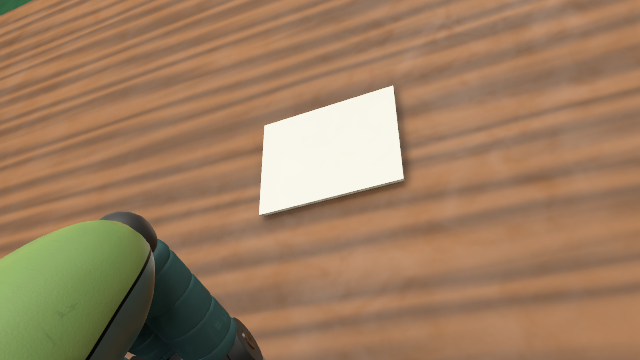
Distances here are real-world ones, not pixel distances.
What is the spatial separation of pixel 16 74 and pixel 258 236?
58.1 centimetres

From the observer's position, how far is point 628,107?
39.8 cm

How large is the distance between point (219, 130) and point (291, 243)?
0.173 m

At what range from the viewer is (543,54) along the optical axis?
1.485ft

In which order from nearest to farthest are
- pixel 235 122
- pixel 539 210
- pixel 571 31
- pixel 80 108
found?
pixel 539 210 < pixel 571 31 < pixel 235 122 < pixel 80 108

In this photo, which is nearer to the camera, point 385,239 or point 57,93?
point 385,239

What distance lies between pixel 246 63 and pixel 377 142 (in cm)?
21.6

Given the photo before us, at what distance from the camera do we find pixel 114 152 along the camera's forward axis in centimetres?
63.3

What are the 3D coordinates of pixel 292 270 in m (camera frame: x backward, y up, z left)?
(-0.447, -0.072, 0.022)

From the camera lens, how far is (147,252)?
0.421ft

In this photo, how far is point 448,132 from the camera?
452mm

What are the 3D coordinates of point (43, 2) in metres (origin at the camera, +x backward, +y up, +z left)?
(-0.943, 0.298, 0.465)

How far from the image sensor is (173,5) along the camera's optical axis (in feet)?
2.461

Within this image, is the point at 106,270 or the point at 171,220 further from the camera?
the point at 171,220

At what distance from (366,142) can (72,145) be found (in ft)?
1.291

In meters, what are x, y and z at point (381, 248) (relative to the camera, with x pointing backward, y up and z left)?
(-0.423, -0.052, -0.046)

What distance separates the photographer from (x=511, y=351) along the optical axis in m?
0.346

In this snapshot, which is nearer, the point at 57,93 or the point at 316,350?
the point at 316,350

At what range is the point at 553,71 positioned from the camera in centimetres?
44.0

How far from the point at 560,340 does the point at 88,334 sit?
312 mm

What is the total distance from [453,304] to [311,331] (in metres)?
0.106

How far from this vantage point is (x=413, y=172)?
1.465 ft

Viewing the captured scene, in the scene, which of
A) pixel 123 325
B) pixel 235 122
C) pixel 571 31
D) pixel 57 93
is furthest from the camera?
pixel 57 93
